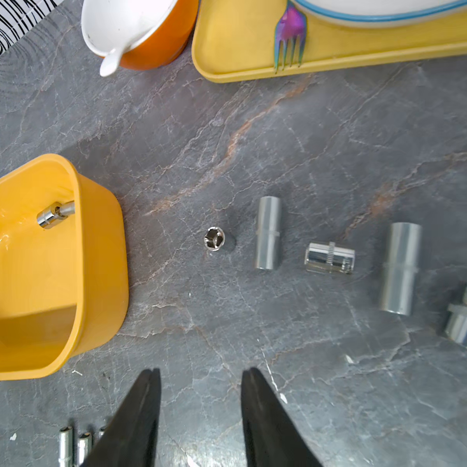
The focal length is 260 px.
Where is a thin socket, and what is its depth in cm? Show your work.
Position in the image: (270, 205)
Endpoints: (266, 269), (270, 196)
Size in pixels = √((270 - 266)² + (269 - 196)²) = 73 px
Real size ≈ 4.7 cm
Depth = focal length · real size / size in pixels = 260 · 4.7 / 73 = 16.7 cm
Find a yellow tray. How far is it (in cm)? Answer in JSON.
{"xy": [234, 33], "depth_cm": 22.8}
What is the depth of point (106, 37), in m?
0.247
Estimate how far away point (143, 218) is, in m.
0.248
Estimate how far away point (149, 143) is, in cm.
25.9
